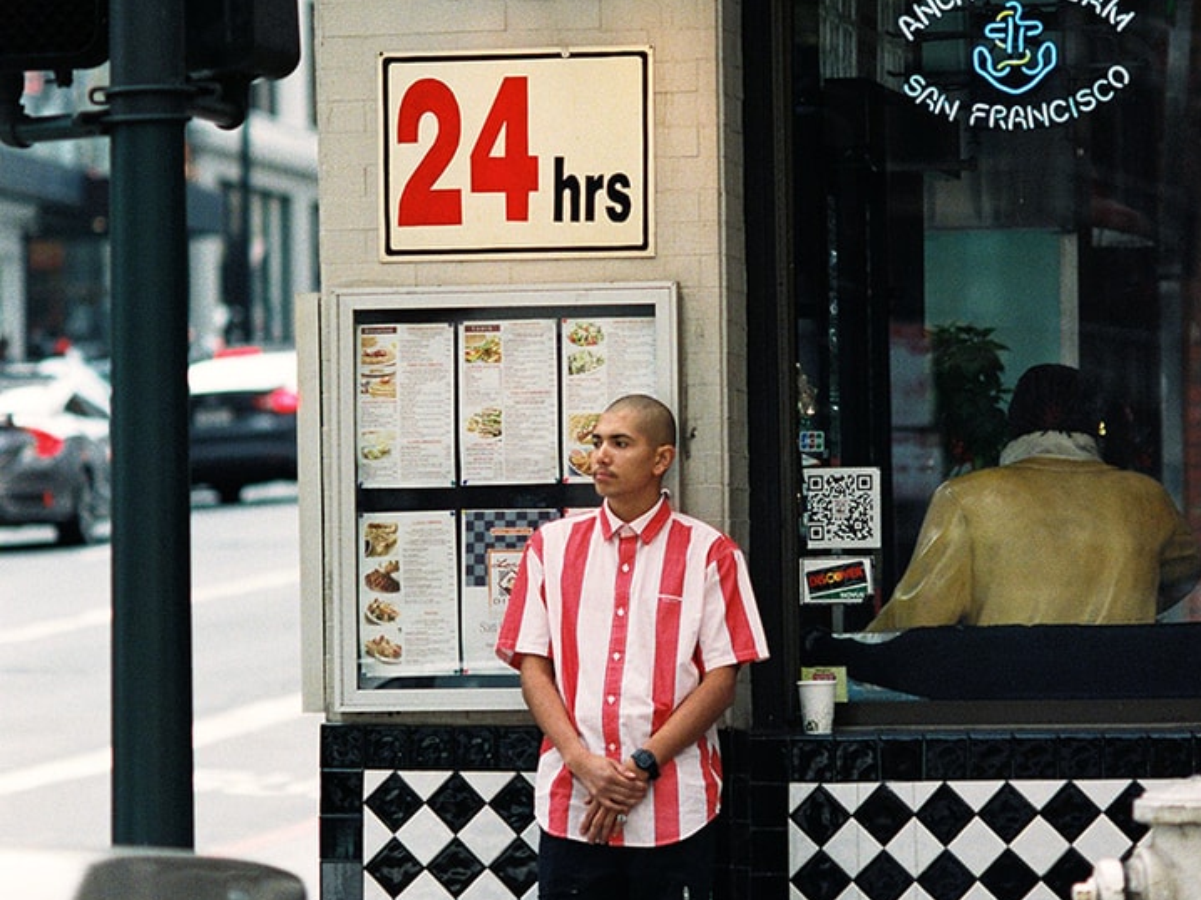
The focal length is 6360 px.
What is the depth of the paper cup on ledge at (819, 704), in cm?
1806.2
